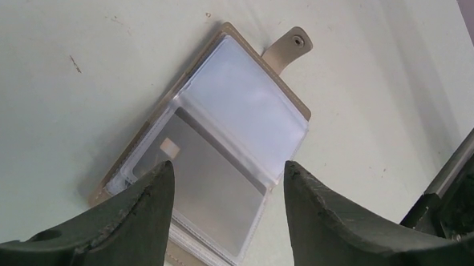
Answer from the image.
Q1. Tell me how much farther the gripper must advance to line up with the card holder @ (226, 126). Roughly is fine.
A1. I'd say 3 inches.

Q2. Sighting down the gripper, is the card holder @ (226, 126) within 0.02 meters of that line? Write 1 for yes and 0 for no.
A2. 0

